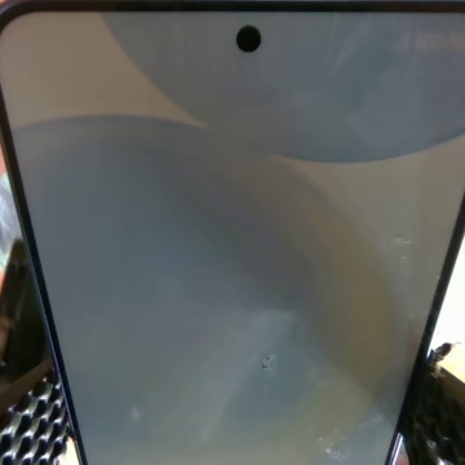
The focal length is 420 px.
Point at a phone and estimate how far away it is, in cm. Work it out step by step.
Location: (247, 141)
Opposite edges: (23, 232), (461, 233)
Size in pixels = sqrt((461 - 23)**2 + (233 - 232)**2) = 438 px
True size ~ 7.6 cm
Depth = focal length * true size / size in pixels = 420 * 7.6 / 438 = 7.3 cm
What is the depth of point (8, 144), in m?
0.068
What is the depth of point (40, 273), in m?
0.078
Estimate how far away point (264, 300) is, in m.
0.079
